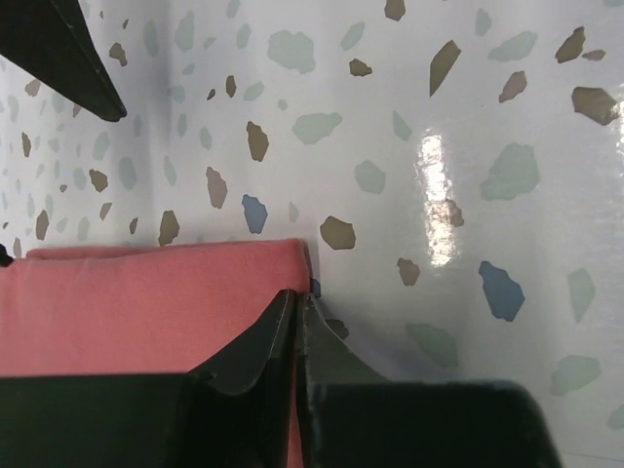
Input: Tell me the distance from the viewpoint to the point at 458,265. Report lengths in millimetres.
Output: That's 127 millimetres.
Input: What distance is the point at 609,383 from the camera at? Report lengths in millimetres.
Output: 107 millimetres or so.
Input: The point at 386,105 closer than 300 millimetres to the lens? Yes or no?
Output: Yes.
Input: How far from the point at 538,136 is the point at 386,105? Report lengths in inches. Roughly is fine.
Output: It's about 2 inches.
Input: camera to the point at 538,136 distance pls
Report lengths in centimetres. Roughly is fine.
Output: 12 centimetres.
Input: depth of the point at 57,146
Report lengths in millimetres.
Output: Roughly 249 millimetres.
